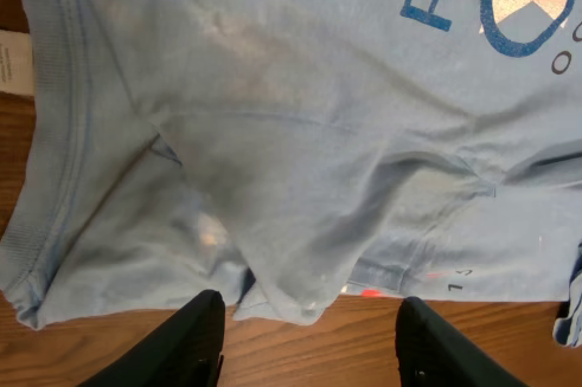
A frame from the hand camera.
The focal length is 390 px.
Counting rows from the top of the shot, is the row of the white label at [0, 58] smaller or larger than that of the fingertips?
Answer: smaller
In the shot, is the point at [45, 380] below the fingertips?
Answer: yes
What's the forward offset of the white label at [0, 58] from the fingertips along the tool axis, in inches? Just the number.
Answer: 3.8
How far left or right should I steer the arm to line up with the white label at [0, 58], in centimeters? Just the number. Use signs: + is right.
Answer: -13.3
